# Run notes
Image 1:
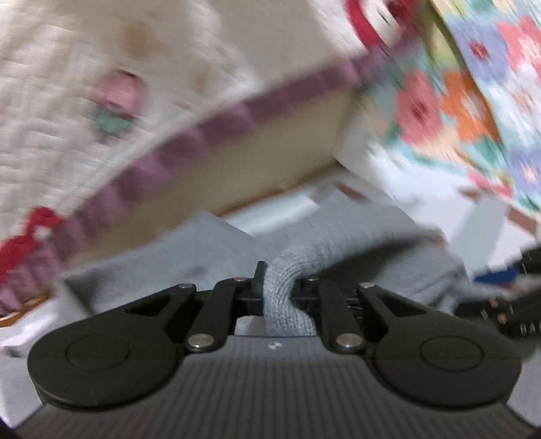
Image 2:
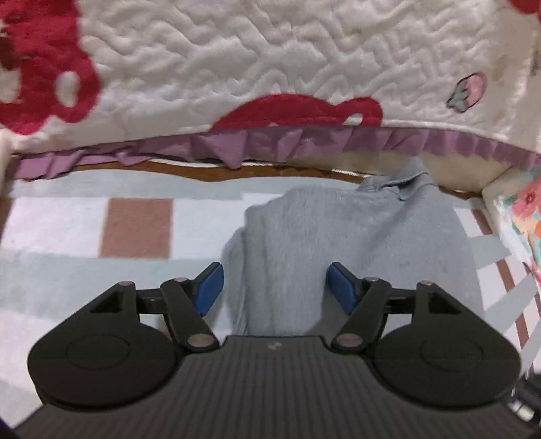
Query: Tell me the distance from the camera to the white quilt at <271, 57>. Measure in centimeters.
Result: The white quilt at <271, 57> sits about 19.4 cm away.
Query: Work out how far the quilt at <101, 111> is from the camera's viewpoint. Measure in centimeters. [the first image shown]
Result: 21.8 cm.
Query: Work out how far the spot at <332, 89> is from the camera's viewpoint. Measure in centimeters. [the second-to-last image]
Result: Approximately 33.1 cm.
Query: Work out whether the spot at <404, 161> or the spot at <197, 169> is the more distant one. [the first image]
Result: The spot at <404, 161> lies farther out.
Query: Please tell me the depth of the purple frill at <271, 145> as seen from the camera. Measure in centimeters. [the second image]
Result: Somewhere near 27.6 cm.
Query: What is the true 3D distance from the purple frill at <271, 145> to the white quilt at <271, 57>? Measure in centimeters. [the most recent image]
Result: About 10.3 cm.
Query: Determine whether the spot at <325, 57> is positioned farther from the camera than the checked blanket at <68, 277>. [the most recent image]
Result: Yes
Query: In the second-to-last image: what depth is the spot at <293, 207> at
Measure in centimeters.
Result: Its depth is about 36.1 cm.
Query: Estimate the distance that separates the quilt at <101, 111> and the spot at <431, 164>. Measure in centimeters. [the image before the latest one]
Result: My estimate is 52.4 cm.
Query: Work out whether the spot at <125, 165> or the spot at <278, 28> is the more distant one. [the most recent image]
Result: The spot at <125, 165>, it's more distant.
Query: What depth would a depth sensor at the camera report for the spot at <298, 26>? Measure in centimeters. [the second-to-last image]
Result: Estimated at 28.1 cm.
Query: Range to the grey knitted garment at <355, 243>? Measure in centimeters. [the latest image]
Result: Its depth is about 16.5 cm.
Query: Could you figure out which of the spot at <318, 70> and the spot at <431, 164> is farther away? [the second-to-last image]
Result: The spot at <431, 164> lies farther out.
